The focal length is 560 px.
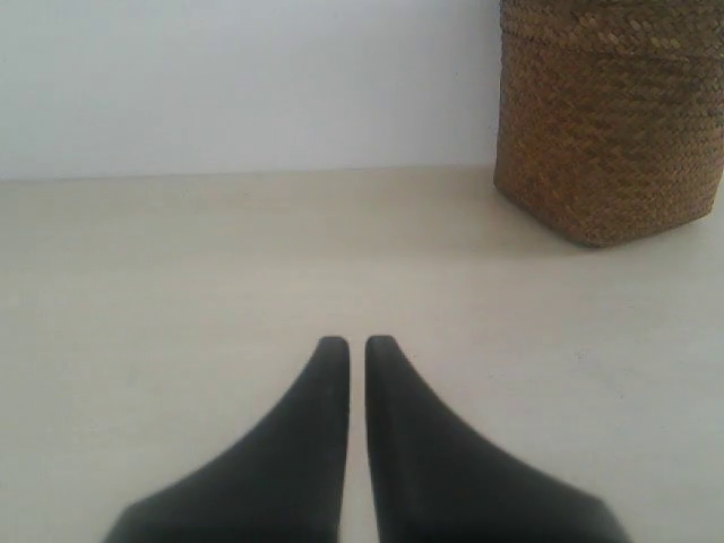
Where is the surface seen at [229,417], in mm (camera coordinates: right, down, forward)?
(-83, 110, 357)

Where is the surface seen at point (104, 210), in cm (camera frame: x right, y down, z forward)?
(-27.8, -3.8, 61.1)

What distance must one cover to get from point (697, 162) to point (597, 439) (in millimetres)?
266

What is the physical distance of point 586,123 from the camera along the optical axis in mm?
455

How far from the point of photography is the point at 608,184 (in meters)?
0.47

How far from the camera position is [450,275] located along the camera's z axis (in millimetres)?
494

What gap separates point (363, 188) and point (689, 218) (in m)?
0.33

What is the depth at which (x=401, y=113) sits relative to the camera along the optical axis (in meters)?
0.65

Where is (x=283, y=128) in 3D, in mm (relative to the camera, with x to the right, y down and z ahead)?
(-90, -139, 659)

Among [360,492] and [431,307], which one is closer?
[360,492]

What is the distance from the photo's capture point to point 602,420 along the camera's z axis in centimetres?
35.2

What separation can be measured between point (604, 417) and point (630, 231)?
0.698ft

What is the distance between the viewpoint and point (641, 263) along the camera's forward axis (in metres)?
0.51

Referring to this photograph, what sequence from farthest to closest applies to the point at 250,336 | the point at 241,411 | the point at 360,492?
the point at 250,336, the point at 241,411, the point at 360,492

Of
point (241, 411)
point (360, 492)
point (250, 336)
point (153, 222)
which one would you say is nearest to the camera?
point (360, 492)

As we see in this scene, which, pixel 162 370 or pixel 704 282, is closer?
pixel 162 370

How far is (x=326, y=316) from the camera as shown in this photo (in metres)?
0.45

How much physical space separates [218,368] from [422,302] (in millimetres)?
169

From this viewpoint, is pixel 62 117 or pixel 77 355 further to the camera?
pixel 62 117

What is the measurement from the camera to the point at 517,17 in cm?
46.6

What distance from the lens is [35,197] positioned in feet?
2.11

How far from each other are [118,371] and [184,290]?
0.326ft

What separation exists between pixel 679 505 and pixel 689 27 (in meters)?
0.31
